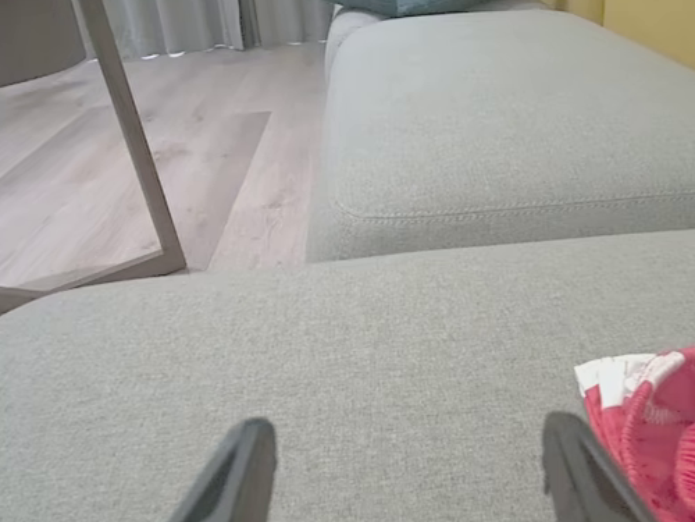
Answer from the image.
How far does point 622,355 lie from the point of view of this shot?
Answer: I'd estimate 32.1 centimeters.
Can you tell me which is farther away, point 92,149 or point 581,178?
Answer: Farther: point 92,149
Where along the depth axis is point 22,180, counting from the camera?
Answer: Point 22,180 sits about 205.3 centimeters away.
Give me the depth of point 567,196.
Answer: Point 567,196 sits about 64.3 centimeters away.
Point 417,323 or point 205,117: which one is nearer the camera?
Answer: Should be point 417,323.
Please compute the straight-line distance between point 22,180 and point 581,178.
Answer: Roughly 180.8 centimeters in a straight line.
